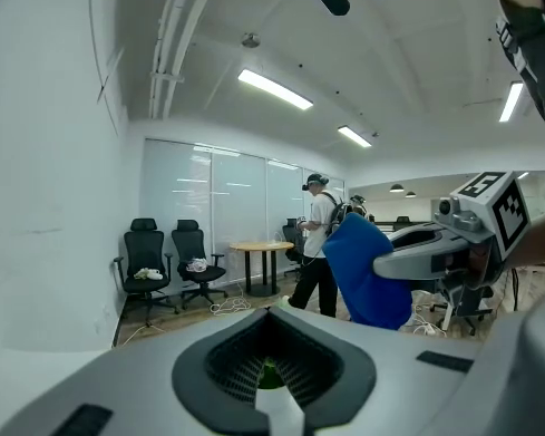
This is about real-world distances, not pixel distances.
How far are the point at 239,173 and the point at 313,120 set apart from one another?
2.204 m

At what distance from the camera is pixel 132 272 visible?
1.598m

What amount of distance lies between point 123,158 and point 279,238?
297.3cm

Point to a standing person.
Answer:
(319, 248)

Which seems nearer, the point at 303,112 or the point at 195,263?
the point at 195,263

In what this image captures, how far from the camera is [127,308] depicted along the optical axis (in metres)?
1.497

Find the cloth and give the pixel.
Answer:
(367, 274)

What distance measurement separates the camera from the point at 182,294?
207.6cm

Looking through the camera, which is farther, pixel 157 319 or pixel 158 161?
pixel 158 161

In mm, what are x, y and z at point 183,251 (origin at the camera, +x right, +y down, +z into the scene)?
(-1214, 448, 2089)

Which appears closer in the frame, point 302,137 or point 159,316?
point 159,316

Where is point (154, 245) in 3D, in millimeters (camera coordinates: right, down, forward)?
(-1530, 347, 1880)

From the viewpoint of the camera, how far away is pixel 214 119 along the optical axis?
8.563ft

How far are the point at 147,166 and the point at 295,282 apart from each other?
2985 millimetres

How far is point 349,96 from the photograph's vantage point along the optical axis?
2.982 meters

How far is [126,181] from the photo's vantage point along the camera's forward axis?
180.2 centimetres

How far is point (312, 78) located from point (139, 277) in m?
4.093

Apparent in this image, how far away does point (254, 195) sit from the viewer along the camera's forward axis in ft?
10.147

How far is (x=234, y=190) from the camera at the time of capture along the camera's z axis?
2850mm
